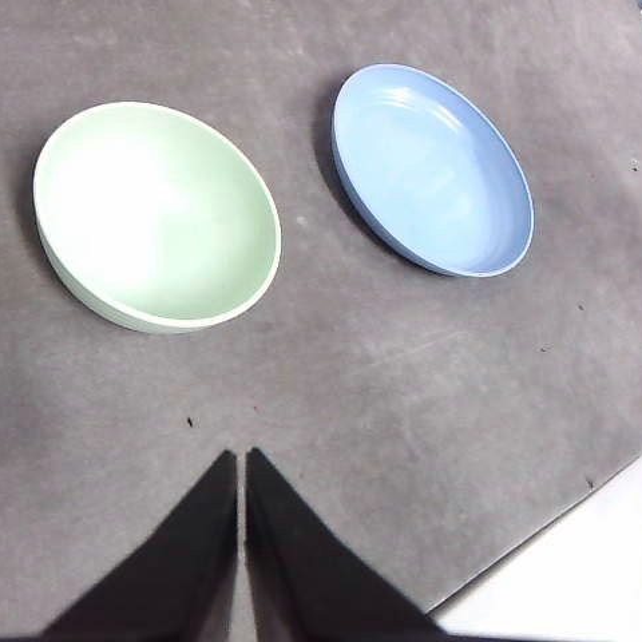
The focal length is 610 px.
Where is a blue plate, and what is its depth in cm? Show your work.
Position in the image: (434, 177)
Edges: (343, 86), (518, 261)
Size in the image = √((518 - 343)² + (261 - 86)²) = 247 px
Physical size ≈ 19.8 cm
Depth = focal length · physical size / size in the image = 610 · 19.8 / 247 = 48.9 cm
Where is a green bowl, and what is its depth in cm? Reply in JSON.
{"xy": [159, 226], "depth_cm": 37.5}
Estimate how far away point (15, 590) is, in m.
0.274
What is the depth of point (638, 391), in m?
0.533
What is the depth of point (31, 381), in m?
0.312
